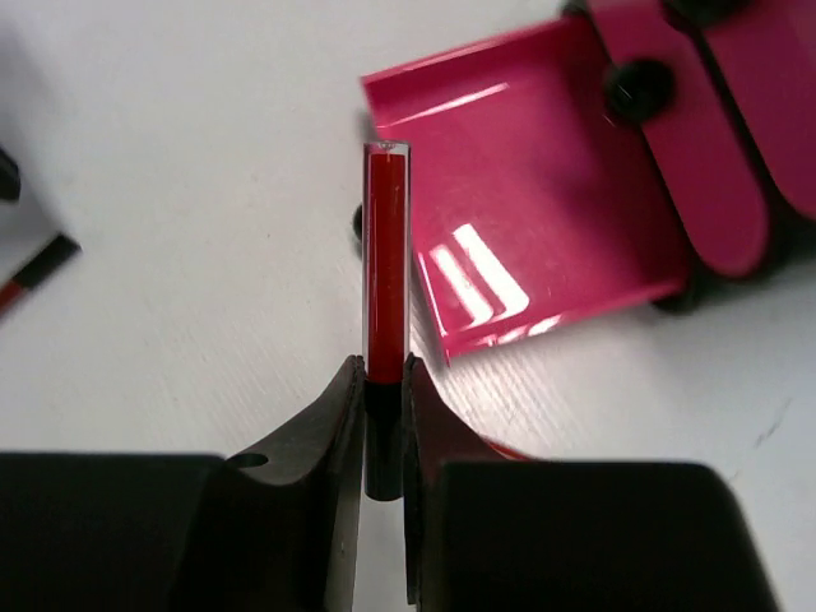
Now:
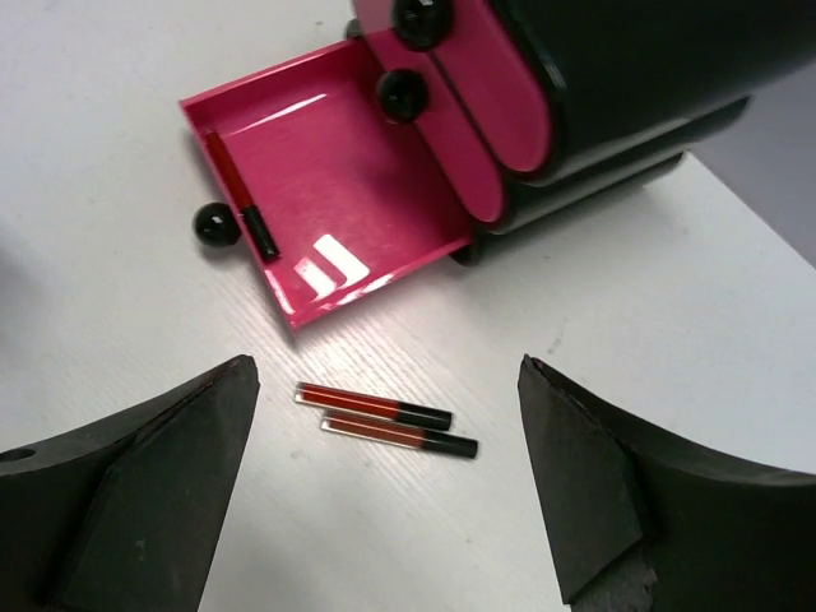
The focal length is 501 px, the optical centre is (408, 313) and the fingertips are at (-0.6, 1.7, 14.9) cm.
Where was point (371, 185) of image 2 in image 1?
[560, 197]
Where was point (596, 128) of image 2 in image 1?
out of view
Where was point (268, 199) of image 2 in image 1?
[435, 199]
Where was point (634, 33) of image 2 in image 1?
out of view
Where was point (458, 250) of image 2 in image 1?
[666, 296]
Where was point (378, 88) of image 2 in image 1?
[605, 81]
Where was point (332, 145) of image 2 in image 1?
[518, 144]
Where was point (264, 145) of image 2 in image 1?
[441, 136]
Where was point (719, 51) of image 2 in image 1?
out of view
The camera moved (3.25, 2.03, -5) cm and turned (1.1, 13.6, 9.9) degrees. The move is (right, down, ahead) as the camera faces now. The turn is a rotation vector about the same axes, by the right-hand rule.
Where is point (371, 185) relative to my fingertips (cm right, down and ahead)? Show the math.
Match in image 1: (560, 197)
Lens distortion: small
With the camera's turn undone = (560, 197) rotated by (-1.1, -13.6, -9.9) degrees = (417, 198)
Disparity in x = 417 - 371 = 46 px
Pixels from centre = 417 - 408 = 9 px
Depth = (focal length * move right - pixels from centre * move ahead) / disparity = (501 * 3.25 - 9 * (-5)) / 46 = (1628.25 - (-45)) / 46 = 1673.25 / 46 = 36.4 cm
Right of the camera = (x - centre x) * depth / focal length = (371 - 408) * 36.4 / 501 = -2.7 cm
Down from the camera = (y - centre y) * depth / focal length = (185 - 313) * 36.4 / 501 = -9.3 cm
From the fingertips = (right, down, depth) - fingertips = (-2.7, -9.3, 36.4) - (-0.6, 1.7, 14.9) = (-2.1, -11.0, 21.5) cm
Between the fingers? no
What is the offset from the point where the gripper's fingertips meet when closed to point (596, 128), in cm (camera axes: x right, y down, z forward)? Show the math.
Match in image 1: out of view, so can't triangulate
Estimated depth ~ 21.9 cm
Right of the camera = (x - centre x) * depth / focal length = (596 - 408) * 21.9 / 501 = 8.2 cm
Down from the camera = (y - centre y) * depth / focal length = (128 - 313) * 21.9 / 501 = -8.1 cm
From the fingertips = (right, down, depth) - fingertips = (8.2, -8.1, 21.9) - (-0.6, 1.7, 14.9) = (8.8, -9.8, 7.0) cm
Between the fingers? no
